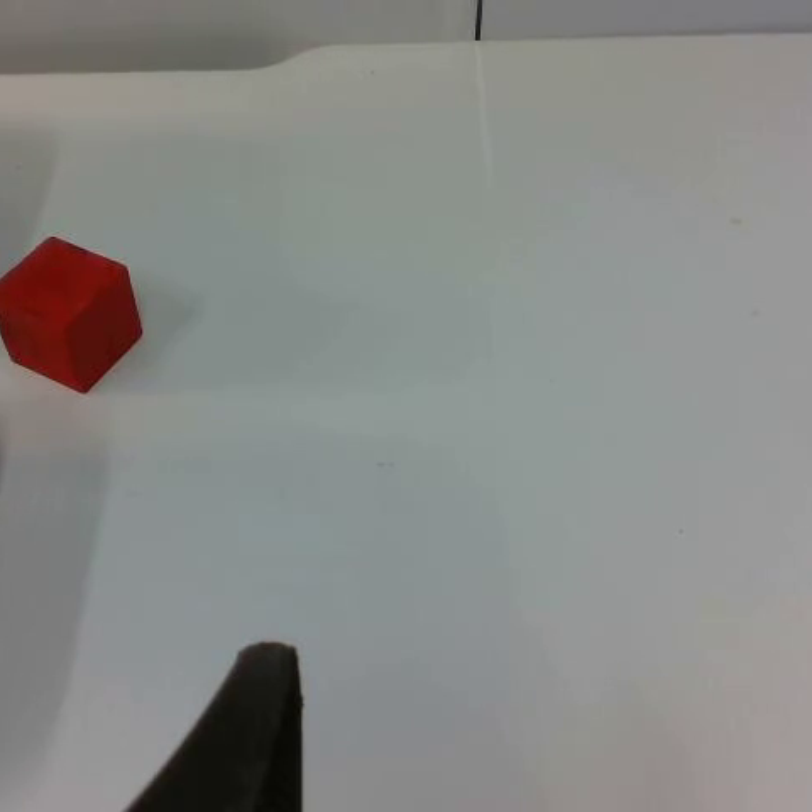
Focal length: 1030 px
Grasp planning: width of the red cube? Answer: ~6.6 centimeters.
